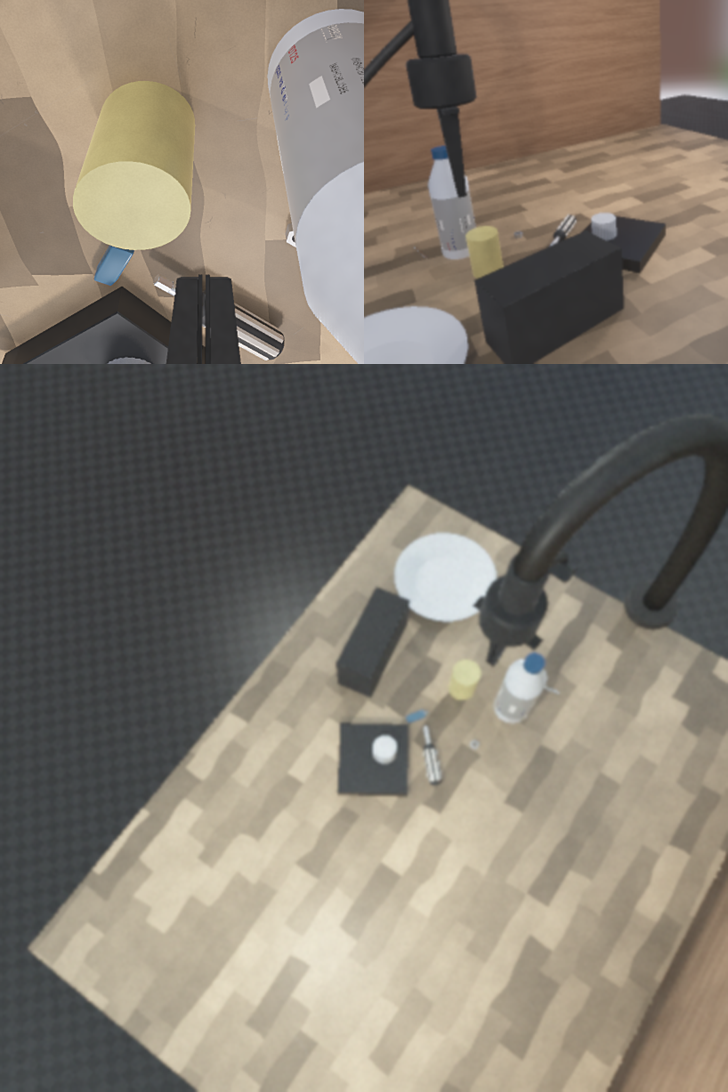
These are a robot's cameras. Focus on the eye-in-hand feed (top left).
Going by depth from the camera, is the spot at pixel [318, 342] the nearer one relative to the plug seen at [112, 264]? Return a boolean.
false

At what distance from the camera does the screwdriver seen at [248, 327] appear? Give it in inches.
12.6 in

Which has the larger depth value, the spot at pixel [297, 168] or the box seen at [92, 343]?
the box seen at [92, 343]

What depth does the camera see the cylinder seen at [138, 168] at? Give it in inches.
7.5 in

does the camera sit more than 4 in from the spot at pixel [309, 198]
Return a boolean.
true

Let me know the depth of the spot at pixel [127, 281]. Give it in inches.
12.7 in

